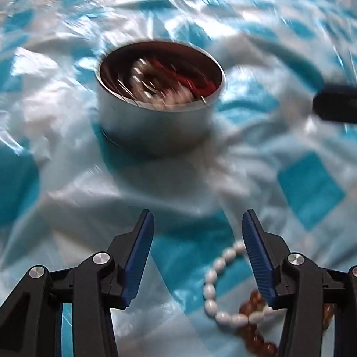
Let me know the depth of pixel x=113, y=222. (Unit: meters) About 0.137 meters from the camera.
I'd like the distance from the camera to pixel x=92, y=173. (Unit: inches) It's about 5.7 inches away.
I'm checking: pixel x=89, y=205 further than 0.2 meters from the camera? nope
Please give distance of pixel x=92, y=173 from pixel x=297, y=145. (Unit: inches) approx 6.8 inches
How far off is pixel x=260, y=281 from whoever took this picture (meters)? Roughly 0.083 meters.
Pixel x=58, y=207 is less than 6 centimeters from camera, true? nope
